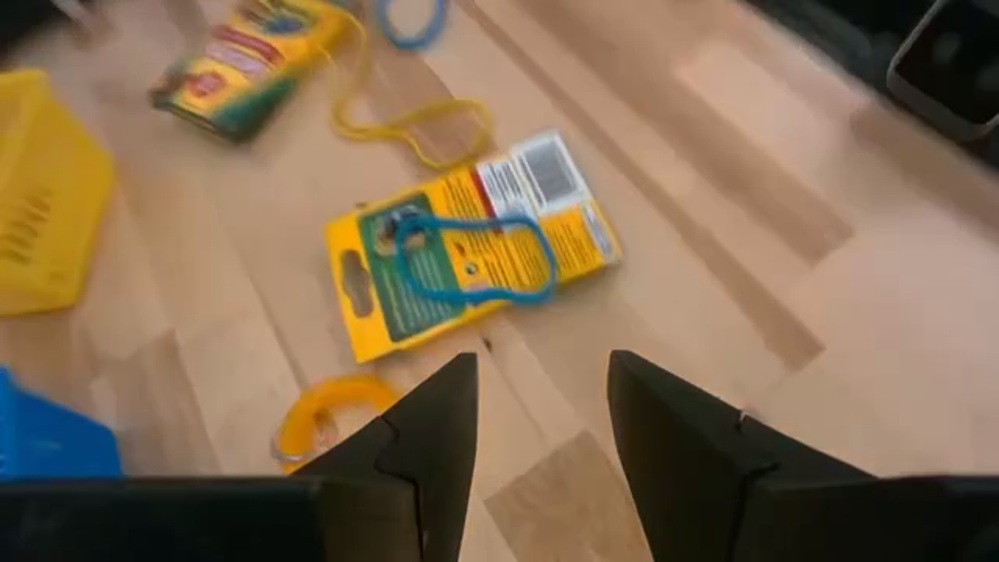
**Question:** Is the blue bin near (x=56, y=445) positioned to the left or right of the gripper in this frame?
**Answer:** Should be left.

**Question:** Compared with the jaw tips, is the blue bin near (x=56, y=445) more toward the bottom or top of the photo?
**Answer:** The blue bin near (x=56, y=445) is closer to the bottom edge than the jaw tips.

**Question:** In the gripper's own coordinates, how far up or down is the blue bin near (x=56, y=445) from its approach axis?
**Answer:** In the end effector's frame, the vertical correction needed to align with the blue bin near (x=56, y=445) is 6.2 centimetres down.

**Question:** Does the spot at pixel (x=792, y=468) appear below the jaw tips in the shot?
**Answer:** Yes.

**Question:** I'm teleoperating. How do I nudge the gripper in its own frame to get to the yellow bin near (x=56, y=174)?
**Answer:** It's 22.7 centimetres left, 2.4 centimetres up and 14.9 centimetres forward in the gripper's frame.

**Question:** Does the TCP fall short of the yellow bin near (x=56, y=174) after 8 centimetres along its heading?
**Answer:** yes

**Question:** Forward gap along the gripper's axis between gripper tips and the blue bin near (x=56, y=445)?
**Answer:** About 5.5 centimetres along the axis.

